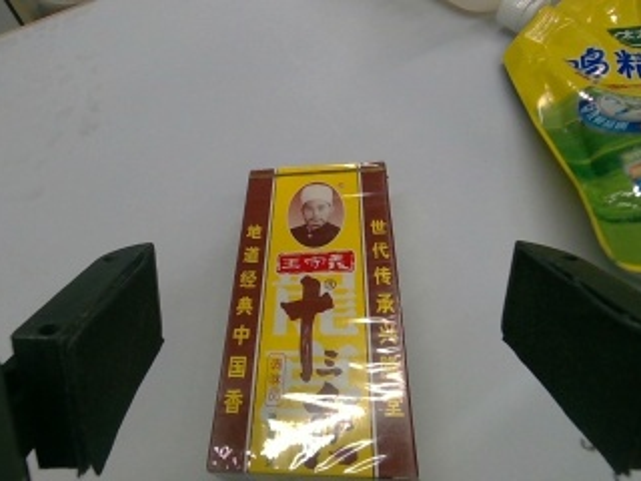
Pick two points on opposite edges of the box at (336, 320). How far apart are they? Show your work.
Physical size: about 5.7 cm
Endpoints: (229, 320), (401, 320)
Size in the image = 401 - 229 = 172 px
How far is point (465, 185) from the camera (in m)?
0.20
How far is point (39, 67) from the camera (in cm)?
32.5
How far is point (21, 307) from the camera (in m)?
0.20
